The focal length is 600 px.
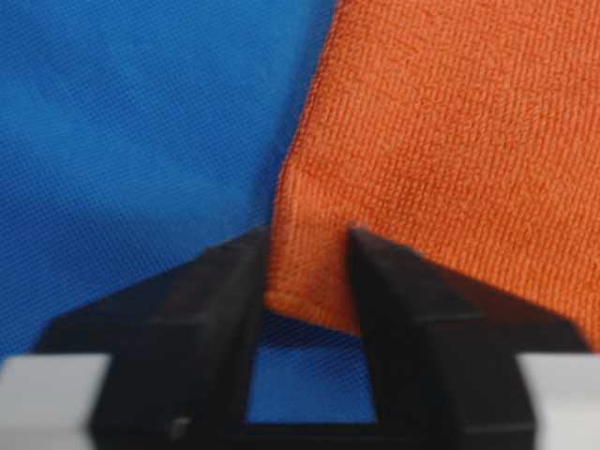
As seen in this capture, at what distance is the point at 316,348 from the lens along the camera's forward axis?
0.169 m

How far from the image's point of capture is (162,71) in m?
0.169

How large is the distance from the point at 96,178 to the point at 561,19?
14.1 centimetres

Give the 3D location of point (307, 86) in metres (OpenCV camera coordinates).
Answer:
(0.005, -0.039, 0.174)

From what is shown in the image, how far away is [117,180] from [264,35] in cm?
5.9

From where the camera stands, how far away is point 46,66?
17.0 centimetres

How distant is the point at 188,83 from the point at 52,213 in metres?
0.053

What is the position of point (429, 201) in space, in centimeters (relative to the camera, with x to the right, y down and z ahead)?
(4.1, -0.6, 17.5)

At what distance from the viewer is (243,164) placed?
0.549ft

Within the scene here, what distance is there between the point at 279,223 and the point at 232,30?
5.7cm

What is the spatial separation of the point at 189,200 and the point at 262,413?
2.47 inches

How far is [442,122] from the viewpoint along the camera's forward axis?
17.8cm

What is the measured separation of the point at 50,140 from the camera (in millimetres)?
168

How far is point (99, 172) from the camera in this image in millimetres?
167

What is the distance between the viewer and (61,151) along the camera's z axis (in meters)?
0.168

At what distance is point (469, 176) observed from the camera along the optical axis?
175 millimetres

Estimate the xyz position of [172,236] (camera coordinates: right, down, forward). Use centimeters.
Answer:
(-3.3, 0.4, 16.6)
